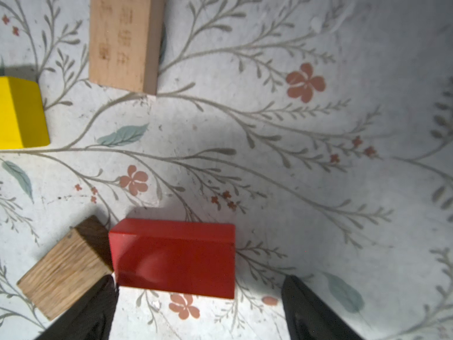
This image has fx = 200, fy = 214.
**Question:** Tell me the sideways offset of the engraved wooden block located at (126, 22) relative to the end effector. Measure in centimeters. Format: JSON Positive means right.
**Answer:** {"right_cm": -2.9}

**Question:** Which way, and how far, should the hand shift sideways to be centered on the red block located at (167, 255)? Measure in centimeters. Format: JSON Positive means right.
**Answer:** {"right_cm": -1.6}

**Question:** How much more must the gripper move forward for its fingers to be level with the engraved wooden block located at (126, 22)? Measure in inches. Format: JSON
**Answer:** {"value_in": 1.0}

